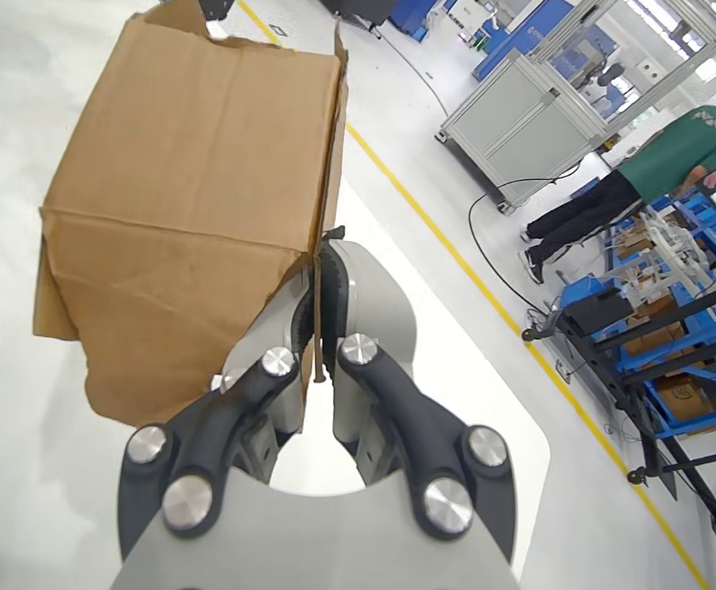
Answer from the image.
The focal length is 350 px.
point (455, 118) or point (124, 152) in front = point (124, 152)
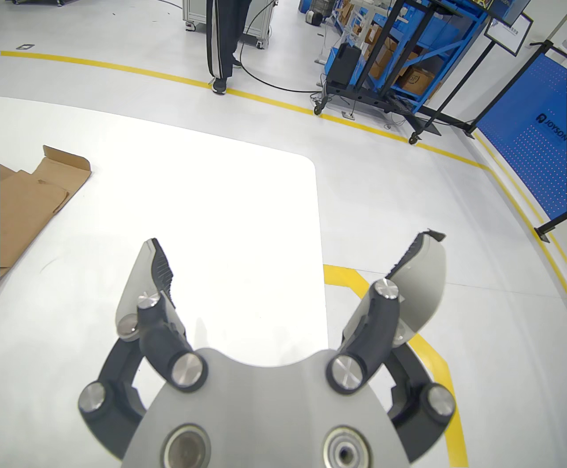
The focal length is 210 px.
point (460, 349) or point (360, 65) in front = point (460, 349)
